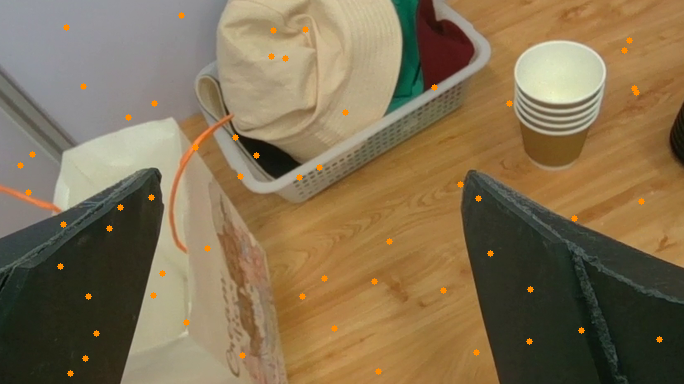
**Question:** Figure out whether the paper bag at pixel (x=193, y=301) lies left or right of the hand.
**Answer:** left

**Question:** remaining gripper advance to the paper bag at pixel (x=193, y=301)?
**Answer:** 59 mm

